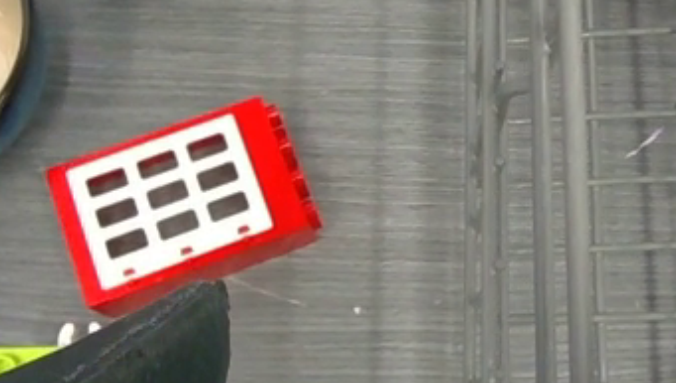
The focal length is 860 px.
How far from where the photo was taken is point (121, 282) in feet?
1.214

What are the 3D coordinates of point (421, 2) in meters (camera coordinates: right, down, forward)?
(0.043, -0.094, 0.432)

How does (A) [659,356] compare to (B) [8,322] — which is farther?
(B) [8,322]

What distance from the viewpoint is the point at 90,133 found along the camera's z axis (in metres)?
0.426

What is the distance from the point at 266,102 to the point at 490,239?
12.6 cm

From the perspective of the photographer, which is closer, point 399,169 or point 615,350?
point 615,350

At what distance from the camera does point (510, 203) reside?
0.397m

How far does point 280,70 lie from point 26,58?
0.368 ft

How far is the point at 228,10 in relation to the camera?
0.439m

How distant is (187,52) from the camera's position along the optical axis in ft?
1.424

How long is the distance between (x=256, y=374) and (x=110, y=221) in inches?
3.54

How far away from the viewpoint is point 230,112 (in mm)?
388

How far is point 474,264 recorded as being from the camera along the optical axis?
0.391 metres

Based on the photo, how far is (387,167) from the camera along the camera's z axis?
40.9cm

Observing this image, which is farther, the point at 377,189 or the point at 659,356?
the point at 377,189

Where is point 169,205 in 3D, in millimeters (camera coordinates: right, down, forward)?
(-68, 6, 378)

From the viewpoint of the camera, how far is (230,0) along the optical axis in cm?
44.0

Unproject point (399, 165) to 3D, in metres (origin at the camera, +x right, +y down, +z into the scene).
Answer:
(0.031, -0.012, 0.409)

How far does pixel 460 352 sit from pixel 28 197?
0.685 feet

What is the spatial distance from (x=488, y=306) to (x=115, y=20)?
0.227 m

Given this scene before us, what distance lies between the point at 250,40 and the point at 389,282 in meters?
0.138
